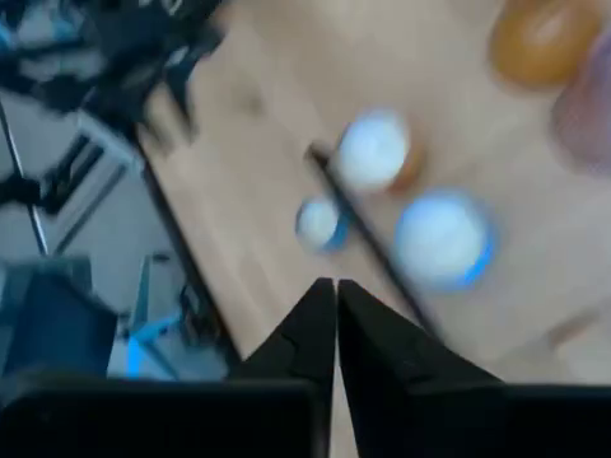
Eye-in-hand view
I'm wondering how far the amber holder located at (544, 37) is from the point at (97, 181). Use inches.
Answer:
94.1 inches
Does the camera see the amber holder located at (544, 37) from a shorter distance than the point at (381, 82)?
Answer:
yes
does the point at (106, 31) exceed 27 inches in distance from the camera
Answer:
no
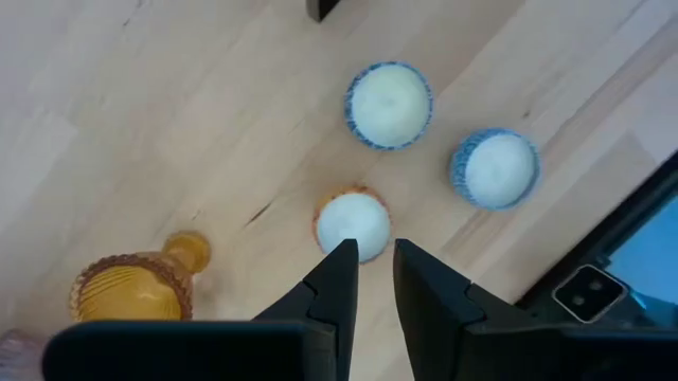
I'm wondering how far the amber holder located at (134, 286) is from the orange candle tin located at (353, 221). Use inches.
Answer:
5.6 inches
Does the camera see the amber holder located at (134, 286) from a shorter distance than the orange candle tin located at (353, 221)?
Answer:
yes
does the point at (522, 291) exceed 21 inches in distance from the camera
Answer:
no
